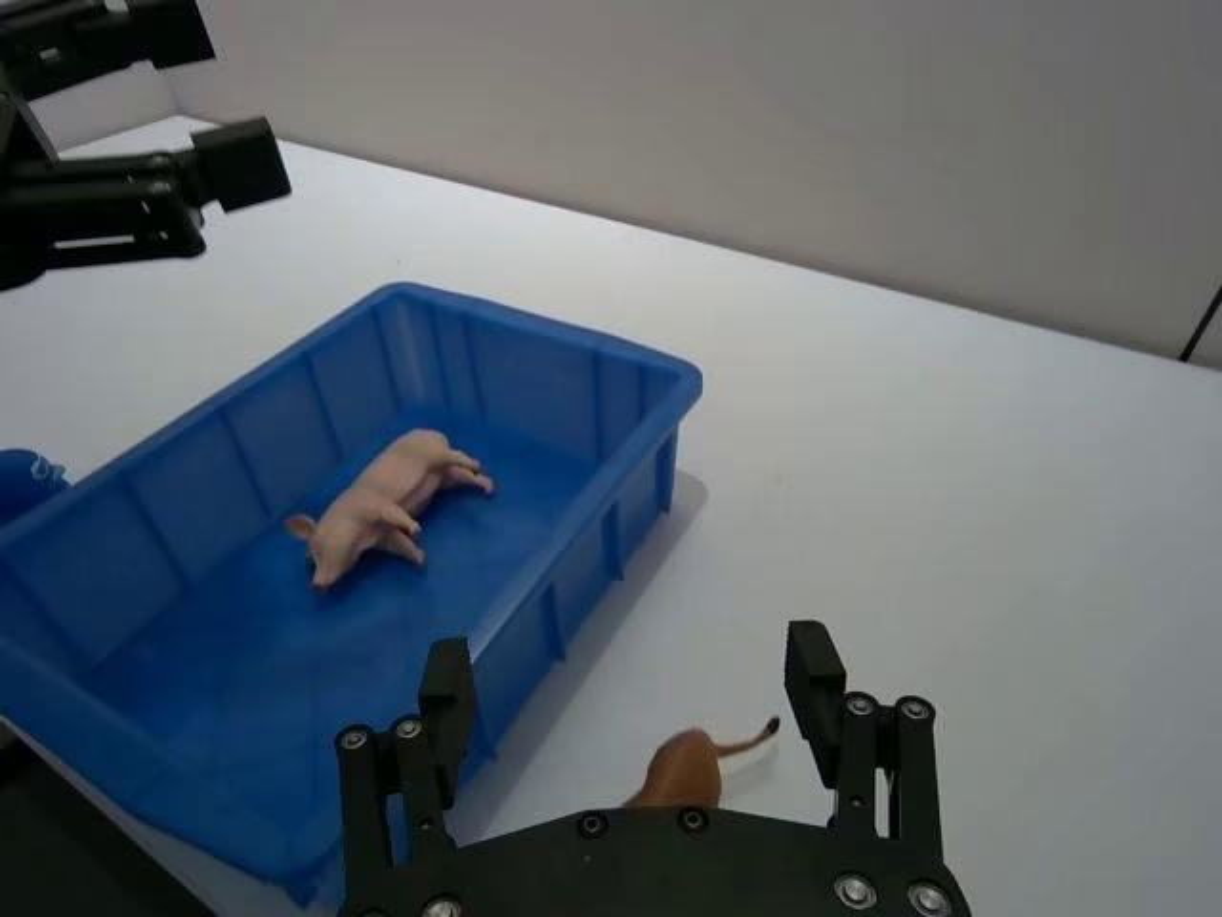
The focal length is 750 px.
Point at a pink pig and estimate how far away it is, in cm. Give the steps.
Pixel: (367, 516)
Endpoints: (315, 570), (470, 456)
Size in pixels = √((470 - 315)² + (570 - 456)²) = 192 px
True size ≈ 8.6 cm
Depth = focal length · true size / size in pixels = 750 · 8.6 / 192 = 33.6 cm
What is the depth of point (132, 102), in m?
0.772
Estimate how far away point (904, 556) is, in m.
0.340
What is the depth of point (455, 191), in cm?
65.5
